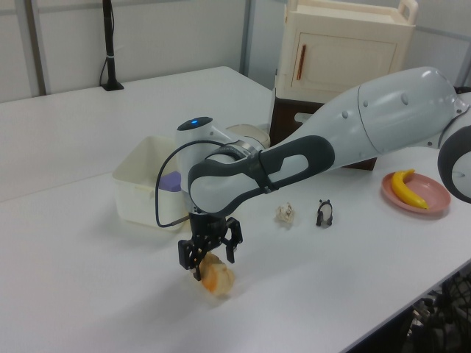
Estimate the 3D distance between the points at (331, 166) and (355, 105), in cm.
9.3
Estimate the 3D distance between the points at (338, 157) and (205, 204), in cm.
22.4
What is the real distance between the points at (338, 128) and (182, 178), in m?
0.339
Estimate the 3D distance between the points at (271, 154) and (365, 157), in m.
0.138
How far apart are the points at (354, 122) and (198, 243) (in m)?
0.432
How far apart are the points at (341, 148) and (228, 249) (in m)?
0.438
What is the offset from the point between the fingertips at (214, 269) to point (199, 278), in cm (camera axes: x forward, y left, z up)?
-3.5, 3.1, -1.2
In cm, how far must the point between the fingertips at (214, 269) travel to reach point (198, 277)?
4.9
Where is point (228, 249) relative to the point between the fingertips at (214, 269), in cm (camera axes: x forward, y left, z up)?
0.7, -3.1, 4.2
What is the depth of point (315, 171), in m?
0.654
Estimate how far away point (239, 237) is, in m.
0.982
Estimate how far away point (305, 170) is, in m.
0.657
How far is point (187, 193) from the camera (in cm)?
86.1
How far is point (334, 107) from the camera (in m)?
0.654
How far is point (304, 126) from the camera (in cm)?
66.6
